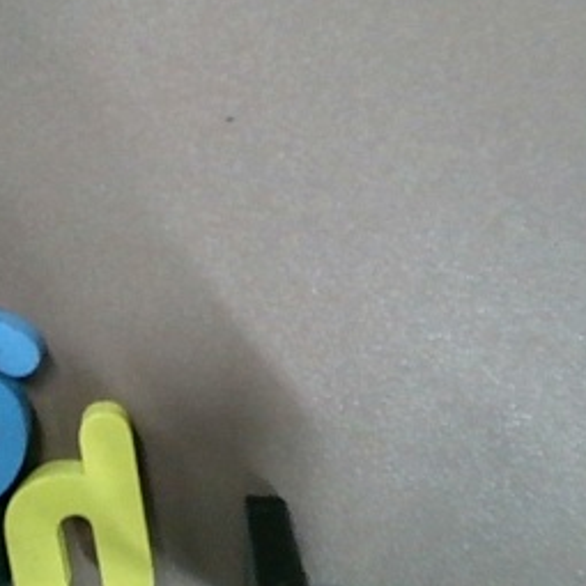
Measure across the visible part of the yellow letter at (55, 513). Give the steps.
Physical size ≈ 2.2 cm
Edge pixels: (5, 522), (141, 500)
Apparent size = sqrt((141 - 5)^2 + (522 - 500)^2) = 138 px
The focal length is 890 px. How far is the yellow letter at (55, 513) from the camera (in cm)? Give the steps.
Depth = focal length * physical size / apparent size = 890 * 2.2 / 138 = 14.2 cm
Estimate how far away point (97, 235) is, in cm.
14.5
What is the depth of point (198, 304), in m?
0.15
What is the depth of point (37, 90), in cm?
14.1
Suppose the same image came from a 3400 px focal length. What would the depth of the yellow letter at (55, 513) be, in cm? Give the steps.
Depth = focal length * physical size / apparent size = 3400 * 2.2 / 138 = 54.2 cm
